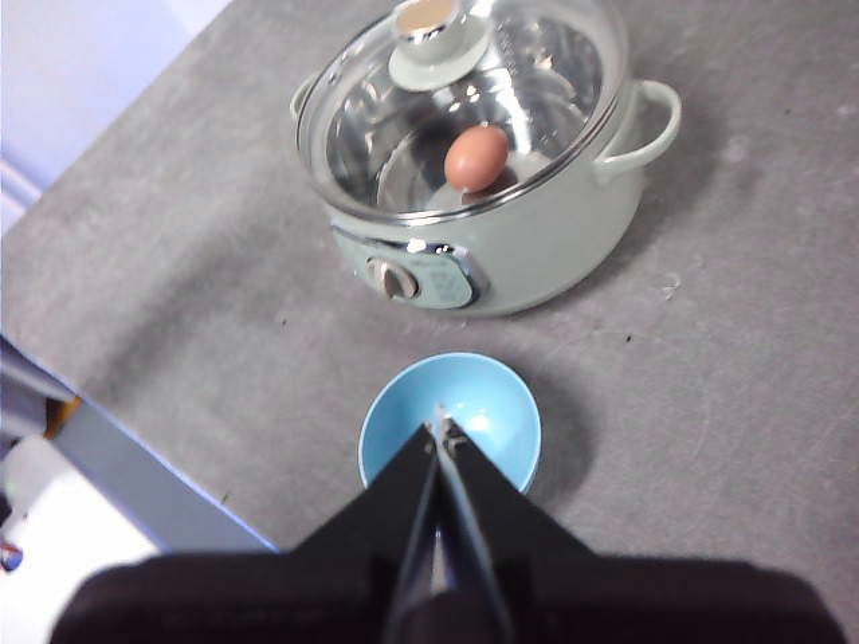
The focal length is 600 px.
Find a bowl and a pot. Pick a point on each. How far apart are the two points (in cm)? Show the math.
Bowl: at (465, 403), depth ≈ 43.2 cm
Pot: at (537, 235), depth ≈ 38.6 cm
Offset in the image plane ≈ 12.2 cm
Depth offset = 43.2 - 38.6 = 4.6 cm
Total distance = sqrt(offset in the image plane^2 + depth offset^2) = sqrt(12.2^2 + 4.6^2) = 13.0 cm
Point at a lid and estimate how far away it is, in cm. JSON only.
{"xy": [563, 79], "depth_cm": 47.8}
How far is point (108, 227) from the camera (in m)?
0.714
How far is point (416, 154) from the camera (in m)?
0.527
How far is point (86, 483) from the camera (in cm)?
52.7
